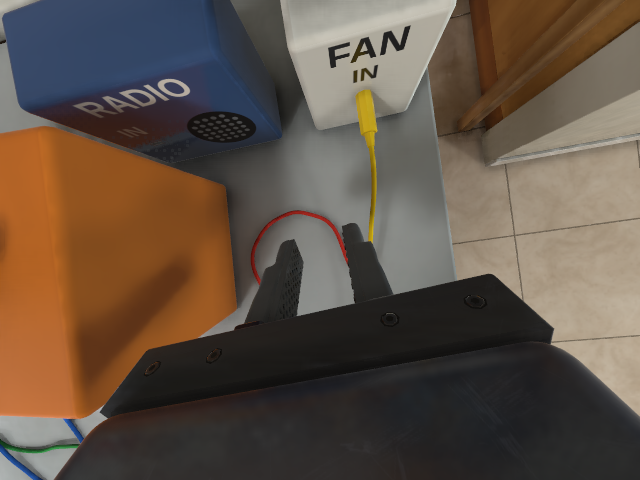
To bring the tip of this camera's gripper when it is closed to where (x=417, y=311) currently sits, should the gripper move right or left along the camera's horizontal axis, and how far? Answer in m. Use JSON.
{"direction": "right", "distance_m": 0.023}

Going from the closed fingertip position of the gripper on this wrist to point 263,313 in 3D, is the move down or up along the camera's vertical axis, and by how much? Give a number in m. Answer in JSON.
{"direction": "down", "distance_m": 0.027}

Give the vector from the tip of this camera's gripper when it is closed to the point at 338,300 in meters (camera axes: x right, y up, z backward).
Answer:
(0.018, -0.060, -0.083)

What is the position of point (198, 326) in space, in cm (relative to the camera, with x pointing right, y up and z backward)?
(-10.0, -7.1, -18.8)

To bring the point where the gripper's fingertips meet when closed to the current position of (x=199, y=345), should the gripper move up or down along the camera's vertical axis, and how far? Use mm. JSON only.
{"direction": "down", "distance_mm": 30}

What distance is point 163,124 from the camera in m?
0.177

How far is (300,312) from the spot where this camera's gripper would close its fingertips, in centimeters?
11.9

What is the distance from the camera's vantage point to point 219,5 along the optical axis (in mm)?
130

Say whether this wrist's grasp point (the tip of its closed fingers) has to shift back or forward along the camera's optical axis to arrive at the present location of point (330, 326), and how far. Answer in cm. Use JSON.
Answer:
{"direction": "back", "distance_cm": 9.4}

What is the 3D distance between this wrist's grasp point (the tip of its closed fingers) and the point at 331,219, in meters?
0.084

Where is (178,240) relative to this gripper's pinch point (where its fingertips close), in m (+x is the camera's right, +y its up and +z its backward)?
(-0.109, 0.003, -0.017)

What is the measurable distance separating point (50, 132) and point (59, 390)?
0.392 ft

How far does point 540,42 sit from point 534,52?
0.021 metres

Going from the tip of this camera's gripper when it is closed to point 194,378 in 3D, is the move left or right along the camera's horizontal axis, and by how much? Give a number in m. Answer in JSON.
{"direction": "left", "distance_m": 0.035}

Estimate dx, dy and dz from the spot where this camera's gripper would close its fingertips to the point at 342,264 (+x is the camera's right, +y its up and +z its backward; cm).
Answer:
(2.2, -2.2, -8.1)

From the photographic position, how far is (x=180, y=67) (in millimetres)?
126

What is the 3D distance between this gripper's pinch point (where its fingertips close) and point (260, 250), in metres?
0.113

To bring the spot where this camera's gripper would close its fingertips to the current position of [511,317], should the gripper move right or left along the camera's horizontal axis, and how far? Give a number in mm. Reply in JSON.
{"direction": "right", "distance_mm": 40}

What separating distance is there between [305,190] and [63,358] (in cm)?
19.9

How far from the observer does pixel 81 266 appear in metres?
0.110
